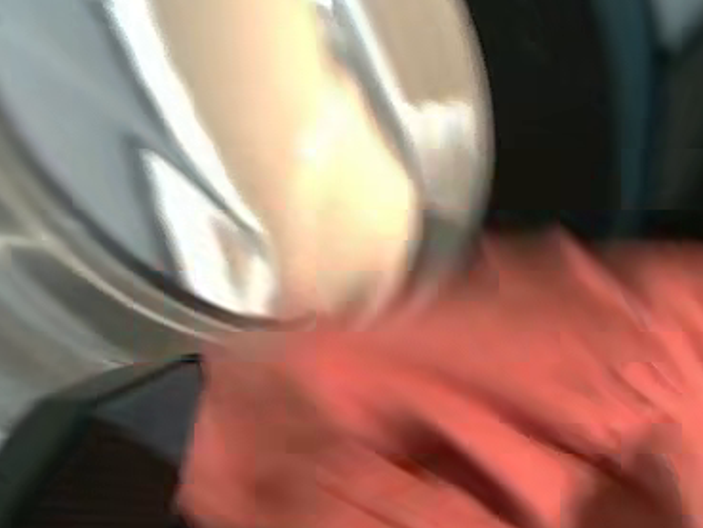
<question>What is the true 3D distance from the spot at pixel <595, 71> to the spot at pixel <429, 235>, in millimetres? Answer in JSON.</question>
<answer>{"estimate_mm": 102}</answer>
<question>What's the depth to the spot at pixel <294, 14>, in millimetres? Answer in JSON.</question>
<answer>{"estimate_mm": 290}</answer>
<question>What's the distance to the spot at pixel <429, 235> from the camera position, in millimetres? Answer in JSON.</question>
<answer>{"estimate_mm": 318}</answer>
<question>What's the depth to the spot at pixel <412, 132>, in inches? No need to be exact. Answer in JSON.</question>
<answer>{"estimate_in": 12}</answer>
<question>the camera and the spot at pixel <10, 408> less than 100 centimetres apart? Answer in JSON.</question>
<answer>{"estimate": true}</answer>
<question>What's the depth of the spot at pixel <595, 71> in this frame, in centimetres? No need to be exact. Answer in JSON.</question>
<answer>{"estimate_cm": 25}</answer>
